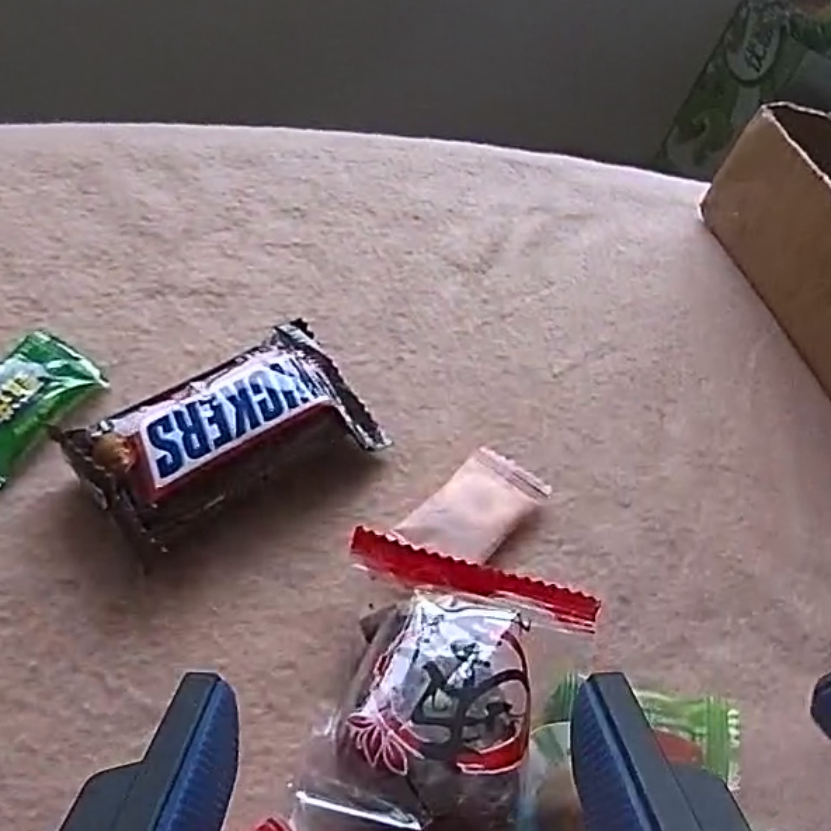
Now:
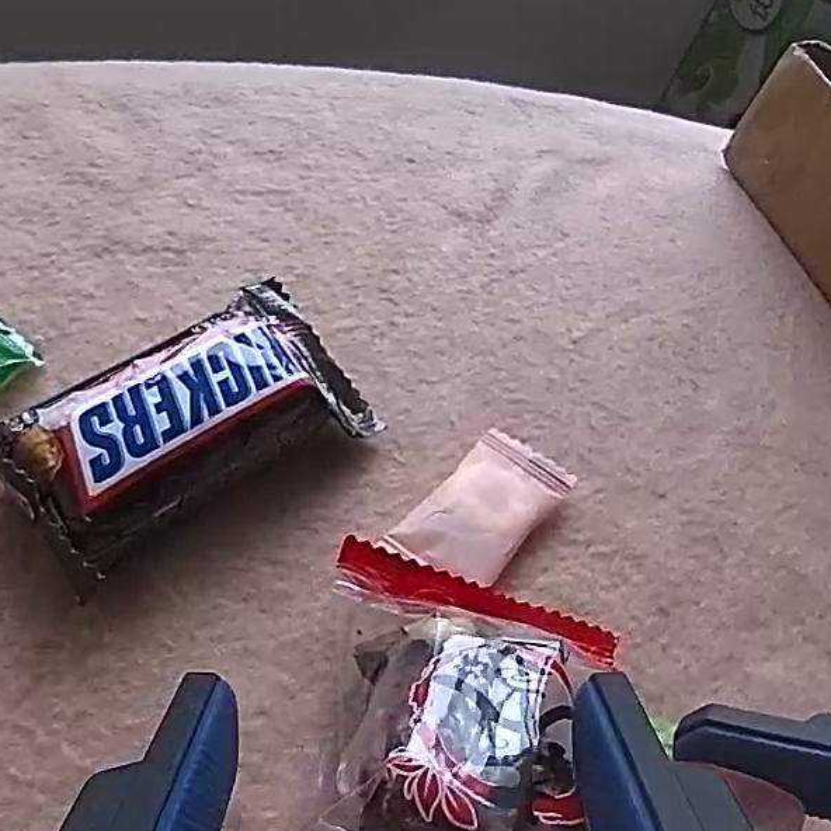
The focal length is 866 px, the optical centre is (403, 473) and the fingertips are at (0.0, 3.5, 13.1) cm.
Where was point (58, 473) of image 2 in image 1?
[131, 470]
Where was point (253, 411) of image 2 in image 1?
[285, 426]
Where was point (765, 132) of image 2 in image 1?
[735, 187]
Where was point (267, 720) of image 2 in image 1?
[293, 671]
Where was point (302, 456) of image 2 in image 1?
[324, 464]
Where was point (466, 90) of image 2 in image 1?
[466, 152]
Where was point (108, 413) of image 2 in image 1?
[170, 423]
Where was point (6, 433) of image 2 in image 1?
[86, 437]
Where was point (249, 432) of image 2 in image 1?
[282, 443]
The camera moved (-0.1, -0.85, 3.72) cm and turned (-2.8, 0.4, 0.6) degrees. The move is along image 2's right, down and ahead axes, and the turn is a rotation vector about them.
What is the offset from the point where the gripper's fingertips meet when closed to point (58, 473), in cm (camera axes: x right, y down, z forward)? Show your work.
In image 1: (131, 470)
Lens distortion: too large to triangulate
Depth by eye ≈ 13.1 cm
Right of the camera ≈ -5.5 cm
Down from the camera ≈ 0.0 cm
From the fingertips = (right, down, depth) - fingertips = (-5.5, 0.0, 13.1) - (0.0, 3.5, 13.1) = (-5.5, -3.5, 0.0) cm
Would closing now pinch that exact spot? no
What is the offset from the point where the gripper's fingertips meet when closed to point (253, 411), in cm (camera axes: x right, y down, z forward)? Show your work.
In image 1: (285, 426)
Lens distortion: small
Without the rotation = (285, 426) rotated by (2.8, -0.4, -0.6) degrees = (278, 385)
Parallax in y = 385 - 411 = -26 px
Pixels from centre = 385 - 473 = -88 px
Depth = (focal length × move down - pixels from centre × move ahead) / parallax = (866 × (-0.85) - (-88) × 3.72) / (-26) = (-736.1 - (-327.36)) / (-26) = -408.74 / (-26) = 15.7 cm
Right of the camera = (x - centre x) × depth / focal length = (253 - 403) × 15.7 / 866 = -2.7 cm
Down from the camera = (y - centre y) × depth / focal length = (411 - 473) × 15.7 / 866 = -1.1 cm
From the fingertips = (right, down, depth) - fingertips = (-2.7, -1.1, 15.7) - (0.0, 3.5, 13.1) = (-2.7, -4.6, 2.6) cm
Would closing now pinch that exact spot? no
